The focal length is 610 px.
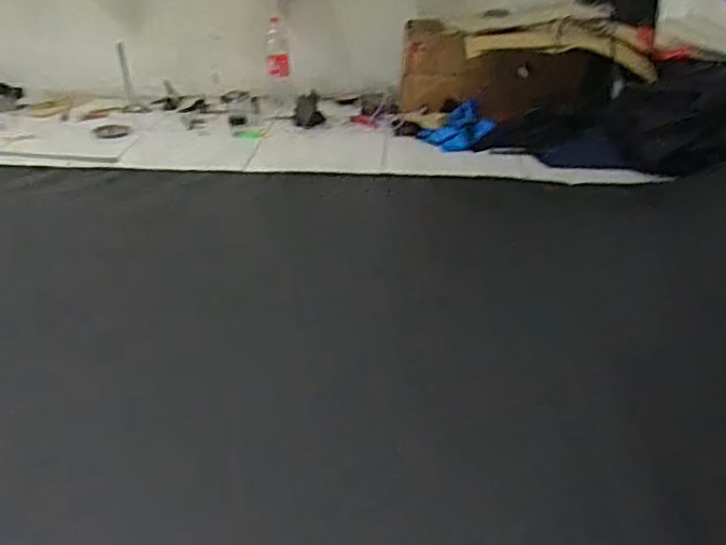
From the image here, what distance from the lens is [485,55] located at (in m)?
1.785

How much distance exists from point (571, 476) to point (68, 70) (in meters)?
2.129

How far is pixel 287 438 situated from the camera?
1616mm

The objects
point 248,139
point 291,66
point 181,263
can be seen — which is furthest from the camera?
point 291,66

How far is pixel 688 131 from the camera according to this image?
5.039ft

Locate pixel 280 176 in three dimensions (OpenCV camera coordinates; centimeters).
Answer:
(-22.7, -26.5, 167.5)

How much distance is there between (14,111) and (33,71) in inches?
8.07

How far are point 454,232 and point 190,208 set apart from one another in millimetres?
740

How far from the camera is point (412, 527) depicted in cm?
146.1

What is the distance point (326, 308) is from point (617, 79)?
1.005 m

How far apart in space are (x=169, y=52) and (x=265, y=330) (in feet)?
3.601

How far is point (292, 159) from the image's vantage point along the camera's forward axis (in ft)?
5.800

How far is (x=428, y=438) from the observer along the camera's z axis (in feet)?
5.159

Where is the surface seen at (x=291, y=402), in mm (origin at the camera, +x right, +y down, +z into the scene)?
(-194, 351, 1645)

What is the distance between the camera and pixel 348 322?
1.673 meters

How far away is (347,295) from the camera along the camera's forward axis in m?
1.682

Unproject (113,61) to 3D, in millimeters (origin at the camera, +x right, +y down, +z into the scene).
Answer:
(-889, -751, 2169)

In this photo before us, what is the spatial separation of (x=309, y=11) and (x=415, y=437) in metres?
1.384

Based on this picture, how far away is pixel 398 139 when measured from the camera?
186.0 cm

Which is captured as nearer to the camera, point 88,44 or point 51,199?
point 51,199

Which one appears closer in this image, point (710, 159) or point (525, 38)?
point (710, 159)

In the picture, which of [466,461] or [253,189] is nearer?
[466,461]

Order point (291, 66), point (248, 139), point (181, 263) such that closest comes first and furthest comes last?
1. point (181, 263)
2. point (248, 139)
3. point (291, 66)
